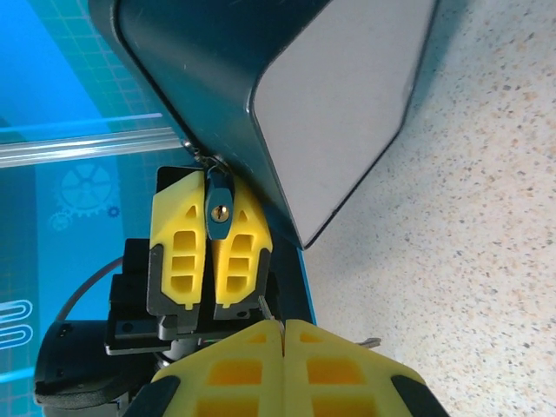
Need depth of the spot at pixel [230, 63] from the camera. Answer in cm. 9.8
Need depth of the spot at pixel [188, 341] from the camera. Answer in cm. 19.7
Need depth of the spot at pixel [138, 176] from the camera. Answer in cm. 86.2
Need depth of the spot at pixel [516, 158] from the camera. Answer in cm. 20.2
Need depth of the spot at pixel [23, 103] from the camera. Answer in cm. 69.0
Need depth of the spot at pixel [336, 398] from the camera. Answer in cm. 5.8
